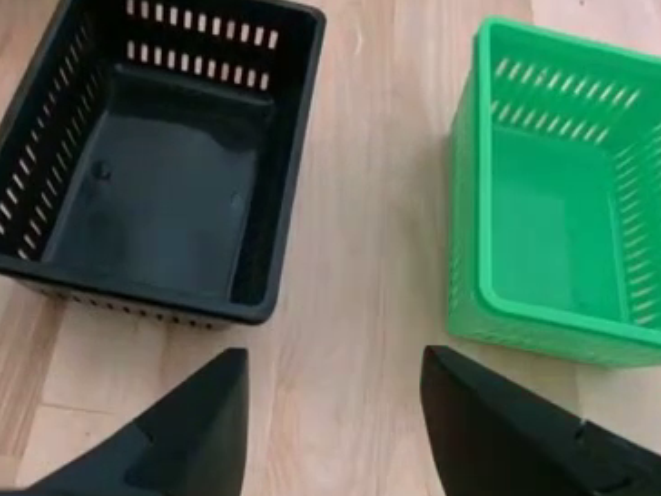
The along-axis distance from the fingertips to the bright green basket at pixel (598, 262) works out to 18.1 centimeters.
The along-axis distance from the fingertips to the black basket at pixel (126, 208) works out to 16.7 centimeters.
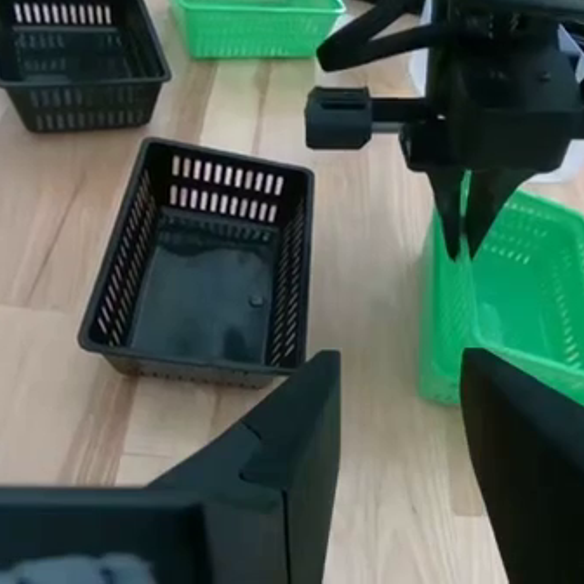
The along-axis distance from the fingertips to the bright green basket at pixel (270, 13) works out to 42.4 centimeters.
